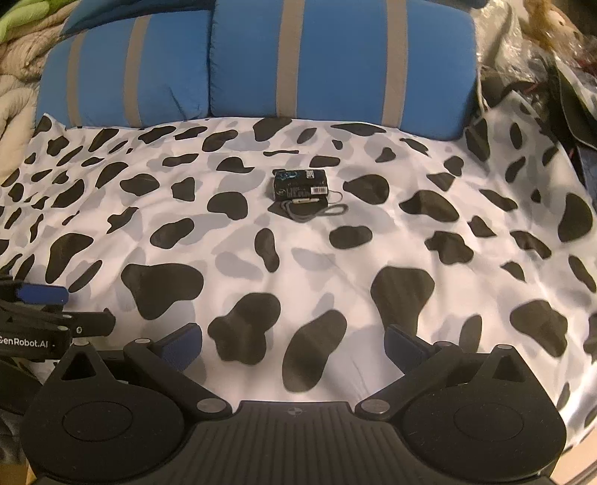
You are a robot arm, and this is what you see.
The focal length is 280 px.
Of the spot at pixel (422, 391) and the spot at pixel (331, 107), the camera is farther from the spot at pixel (331, 107).
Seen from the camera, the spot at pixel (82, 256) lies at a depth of 30.0 cm.
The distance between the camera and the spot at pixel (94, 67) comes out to 44.3 cm.
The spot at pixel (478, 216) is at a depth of 35.6 cm.
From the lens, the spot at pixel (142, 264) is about 30.0 cm away.
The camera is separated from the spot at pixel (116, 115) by 53.7 cm.
